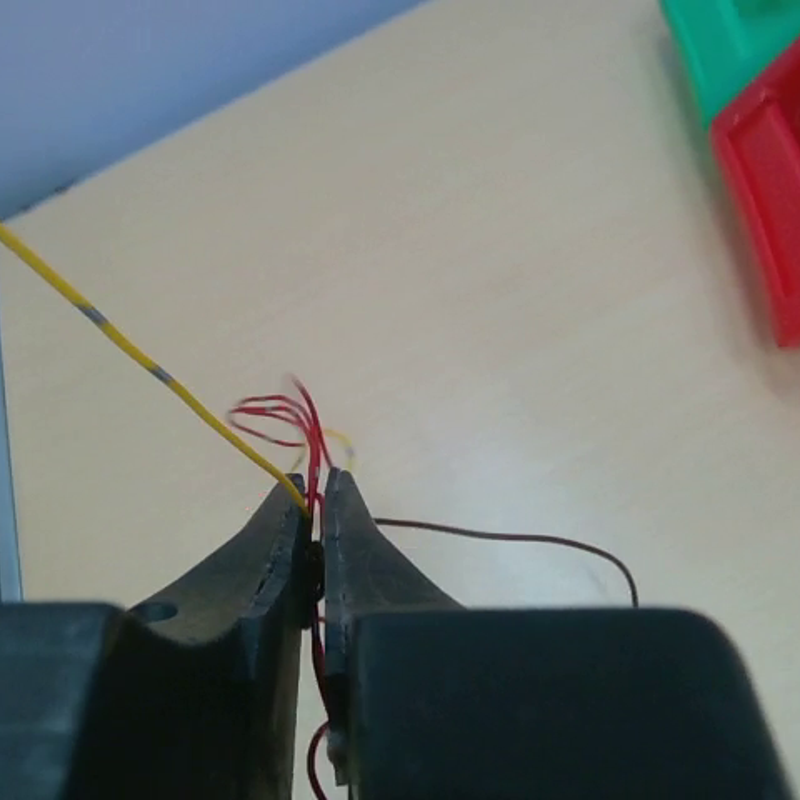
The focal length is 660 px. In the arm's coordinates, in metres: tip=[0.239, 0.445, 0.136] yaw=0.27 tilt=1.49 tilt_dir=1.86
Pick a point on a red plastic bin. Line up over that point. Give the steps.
Red plastic bin: at (789, 134)
Where the gripper would land: (408, 632)
Error right in the image ≈ 0.171 m
Error up in the image ≈ 0.158 m
Image right, in the arm's axes = (cos(yaw), sin(yaw)) = (cos(0.27), sin(0.27)) = (0.964, 0.267)
Image up, in the arm's axes = (-sin(yaw), cos(yaw)) = (-0.267, 0.964)
Move = error right × image right + error up × image up = 0.171 × (0.964, 0.267) + 0.158 × (-0.267, 0.964) = (0.123, 0.198) m
Goal = tip + move = (0.239, 0.445) + (0.123, 0.198) = (0.362, 0.643) m
Distance to move = √(0.123² + 0.198²) = 0.233 m
Lined up already (within 0.02 m)? 0.233 ≥ 0.02, so no
